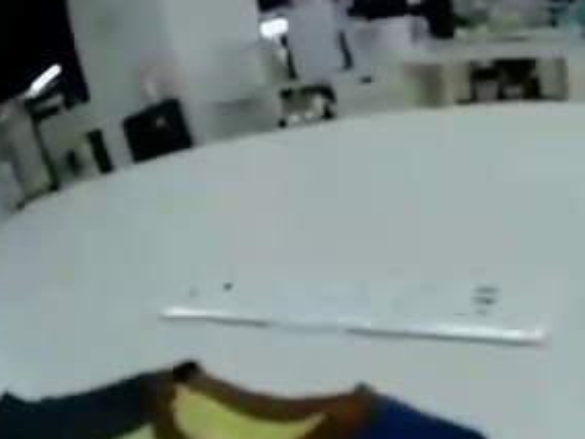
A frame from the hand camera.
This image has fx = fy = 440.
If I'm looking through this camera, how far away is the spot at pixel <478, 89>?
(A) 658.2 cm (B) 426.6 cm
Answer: B
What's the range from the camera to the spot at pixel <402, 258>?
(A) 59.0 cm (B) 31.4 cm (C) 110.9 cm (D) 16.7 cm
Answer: B
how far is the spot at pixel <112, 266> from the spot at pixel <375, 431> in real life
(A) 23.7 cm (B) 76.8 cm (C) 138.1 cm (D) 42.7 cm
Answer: D
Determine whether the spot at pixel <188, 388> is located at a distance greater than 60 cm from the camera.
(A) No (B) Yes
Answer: A
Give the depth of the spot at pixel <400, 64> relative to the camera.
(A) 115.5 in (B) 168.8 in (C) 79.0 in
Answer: C
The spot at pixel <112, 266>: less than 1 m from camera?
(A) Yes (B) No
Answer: A
